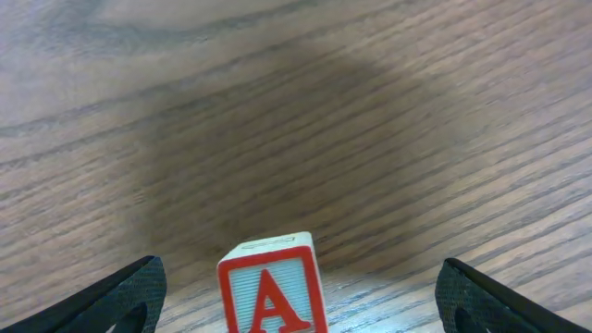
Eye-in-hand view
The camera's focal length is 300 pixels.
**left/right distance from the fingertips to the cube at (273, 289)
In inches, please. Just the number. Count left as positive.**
0.3

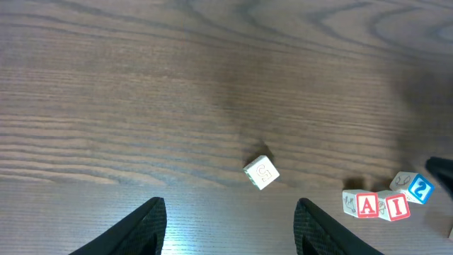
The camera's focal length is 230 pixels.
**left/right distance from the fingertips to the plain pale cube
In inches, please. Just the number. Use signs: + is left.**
-1.6

